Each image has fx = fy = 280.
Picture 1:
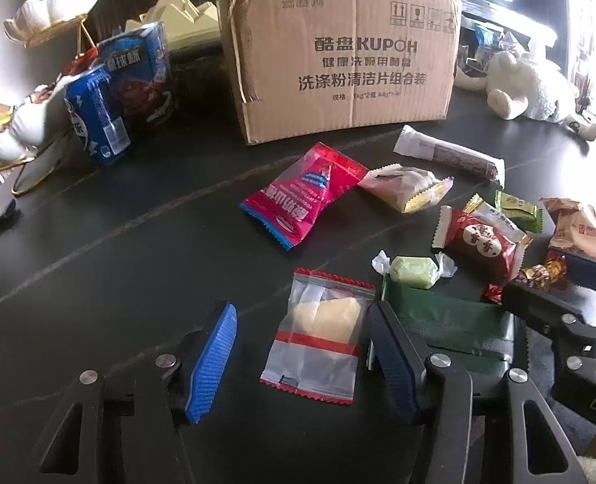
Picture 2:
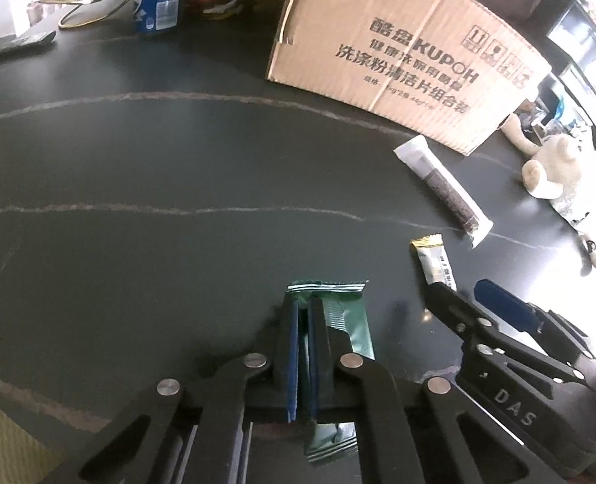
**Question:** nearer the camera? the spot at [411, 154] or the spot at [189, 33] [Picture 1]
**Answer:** The spot at [411, 154].

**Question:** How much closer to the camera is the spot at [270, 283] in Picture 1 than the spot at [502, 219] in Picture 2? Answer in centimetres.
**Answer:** 8.5 cm.

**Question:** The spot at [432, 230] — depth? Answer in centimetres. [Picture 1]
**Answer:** Roughly 17.5 cm.

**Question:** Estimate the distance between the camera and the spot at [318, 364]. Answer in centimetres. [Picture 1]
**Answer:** Roughly 12.2 cm.

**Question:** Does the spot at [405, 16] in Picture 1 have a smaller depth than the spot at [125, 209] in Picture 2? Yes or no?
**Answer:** No.

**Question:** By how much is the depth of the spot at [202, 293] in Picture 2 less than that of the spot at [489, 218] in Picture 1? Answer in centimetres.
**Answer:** 2.7 cm.

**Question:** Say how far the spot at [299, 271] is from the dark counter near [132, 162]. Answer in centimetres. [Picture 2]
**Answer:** Roughly 13.2 cm.

